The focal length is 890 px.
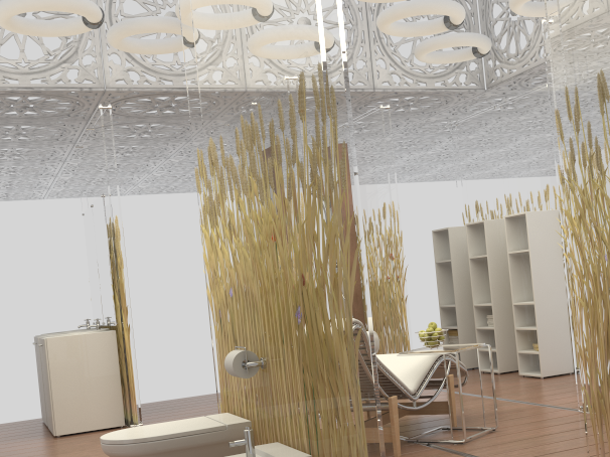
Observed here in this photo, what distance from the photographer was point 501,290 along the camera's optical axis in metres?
8.35

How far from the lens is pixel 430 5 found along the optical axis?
22.6ft

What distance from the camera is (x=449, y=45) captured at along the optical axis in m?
7.93

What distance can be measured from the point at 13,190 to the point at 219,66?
1001cm

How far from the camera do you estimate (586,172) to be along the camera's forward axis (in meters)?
3.58

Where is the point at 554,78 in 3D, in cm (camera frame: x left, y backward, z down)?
(-105, -375, -64)

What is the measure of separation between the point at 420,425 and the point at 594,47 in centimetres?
315

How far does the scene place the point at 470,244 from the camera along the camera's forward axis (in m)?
8.68

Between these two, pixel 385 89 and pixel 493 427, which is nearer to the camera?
pixel 493 427

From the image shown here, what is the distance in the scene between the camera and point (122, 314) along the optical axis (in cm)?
724

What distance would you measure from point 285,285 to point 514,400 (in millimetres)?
3759

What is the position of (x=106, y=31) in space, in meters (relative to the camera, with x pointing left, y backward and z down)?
(1.65, -7.77, -1.64)

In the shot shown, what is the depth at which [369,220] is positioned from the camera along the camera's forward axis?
8.66 meters

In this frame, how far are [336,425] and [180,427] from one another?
1.20m

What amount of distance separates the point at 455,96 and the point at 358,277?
6.54 meters

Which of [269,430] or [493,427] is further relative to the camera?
[493,427]

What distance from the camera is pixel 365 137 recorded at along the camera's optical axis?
8624 mm

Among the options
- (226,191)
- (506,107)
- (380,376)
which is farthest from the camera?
(506,107)

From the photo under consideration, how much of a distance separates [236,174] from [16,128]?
569cm

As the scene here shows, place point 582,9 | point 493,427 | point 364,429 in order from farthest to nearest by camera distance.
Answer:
1. point 493,427
2. point 582,9
3. point 364,429

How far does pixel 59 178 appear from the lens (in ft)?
40.8

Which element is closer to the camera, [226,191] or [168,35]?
[226,191]

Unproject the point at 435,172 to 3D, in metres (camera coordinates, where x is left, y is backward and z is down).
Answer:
(-2.27, -15.48, -0.97)
